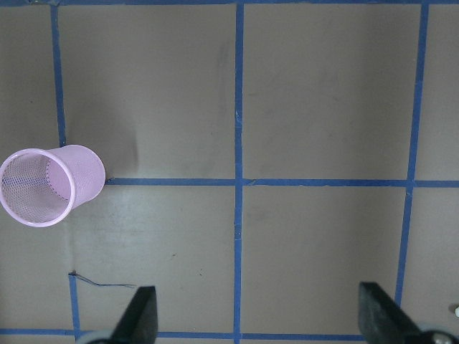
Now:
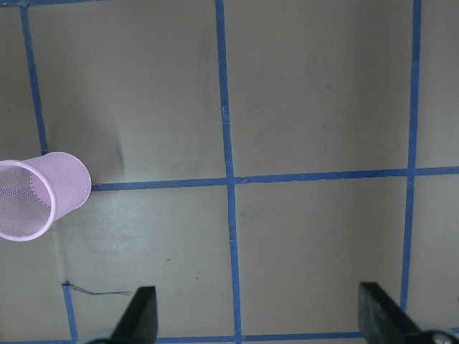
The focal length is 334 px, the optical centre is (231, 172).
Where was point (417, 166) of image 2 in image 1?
[415, 178]
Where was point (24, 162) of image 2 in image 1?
[48, 151]
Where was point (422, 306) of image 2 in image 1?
[415, 313]
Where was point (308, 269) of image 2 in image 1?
[307, 271]
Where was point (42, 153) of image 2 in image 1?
[60, 145]
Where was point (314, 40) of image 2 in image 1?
[326, 54]
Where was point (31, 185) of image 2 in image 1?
[47, 176]
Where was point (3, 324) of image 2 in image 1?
[6, 310]
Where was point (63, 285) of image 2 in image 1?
[70, 275]
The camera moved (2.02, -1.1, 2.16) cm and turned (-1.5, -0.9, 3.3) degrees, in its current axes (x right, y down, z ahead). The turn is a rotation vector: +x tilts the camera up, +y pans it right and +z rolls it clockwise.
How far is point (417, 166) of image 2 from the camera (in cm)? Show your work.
Match in image 1: (415, 178)
Lens distortion: small
Corrected for the turn = (415, 178) rotated by (1.5, 0.9, -3.3) degrees = (422, 158)
Shift in y = 158 - 166 = -8 px, too small to triangulate
Depth by eye ~ 43.7 cm
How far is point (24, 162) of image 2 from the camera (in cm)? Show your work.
Match in image 1: (48, 151)
Lens distortion: small
Corrected for the turn = (48, 151) rotated by (1.5, 0.9, -3.3) degrees = (53, 153)
Shift in x = 53 - 24 = 29 px
Pixels from centre = 53 - 231 = -178 px
Depth = (focal length * move right - pixels from centre * move ahead) / shift = (334 * 2.02 - (-178) * 2.16) / 29 = (674.68 - (-384.48)) / 29 = 1059.16 / 29 = 36.5 cm
